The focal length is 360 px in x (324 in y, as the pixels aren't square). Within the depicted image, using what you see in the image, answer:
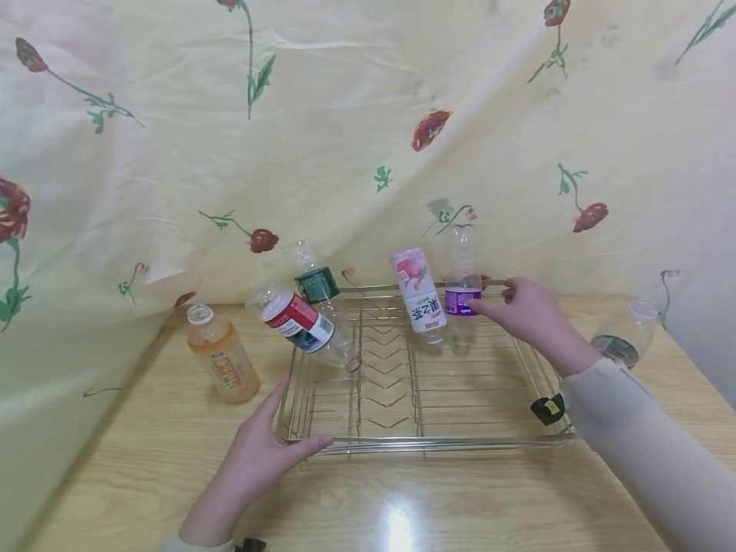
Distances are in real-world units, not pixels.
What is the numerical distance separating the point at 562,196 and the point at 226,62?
1.783ft

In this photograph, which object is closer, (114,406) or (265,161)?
(265,161)

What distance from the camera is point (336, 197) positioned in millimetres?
622

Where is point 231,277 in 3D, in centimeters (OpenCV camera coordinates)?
(-27.9, 0.4, 75.3)

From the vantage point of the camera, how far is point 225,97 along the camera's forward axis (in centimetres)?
47.3

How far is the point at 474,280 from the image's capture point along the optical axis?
2.025 ft

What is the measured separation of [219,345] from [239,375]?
8.4cm

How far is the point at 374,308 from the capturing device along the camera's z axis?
702mm

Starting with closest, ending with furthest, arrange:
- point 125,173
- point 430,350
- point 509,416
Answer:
point 125,173 → point 509,416 → point 430,350

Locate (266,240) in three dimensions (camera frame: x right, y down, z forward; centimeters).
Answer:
(-19.0, -7.5, 68.9)

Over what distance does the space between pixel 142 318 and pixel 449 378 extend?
0.538 metres

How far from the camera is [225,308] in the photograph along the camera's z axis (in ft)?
2.673

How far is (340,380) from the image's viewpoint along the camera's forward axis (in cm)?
63.5

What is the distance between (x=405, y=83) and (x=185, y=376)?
649 millimetres

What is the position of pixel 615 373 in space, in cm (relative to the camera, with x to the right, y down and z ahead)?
(24.7, 10.8, 35.4)

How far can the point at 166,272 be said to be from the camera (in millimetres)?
633

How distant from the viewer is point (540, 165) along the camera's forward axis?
0.575m

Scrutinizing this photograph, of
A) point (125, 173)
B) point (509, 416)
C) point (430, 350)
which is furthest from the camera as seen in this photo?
point (430, 350)

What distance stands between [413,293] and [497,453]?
0.291 metres

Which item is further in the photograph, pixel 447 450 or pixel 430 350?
pixel 430 350

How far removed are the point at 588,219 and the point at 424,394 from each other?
440 mm

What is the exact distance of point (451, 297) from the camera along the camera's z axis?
0.625 meters
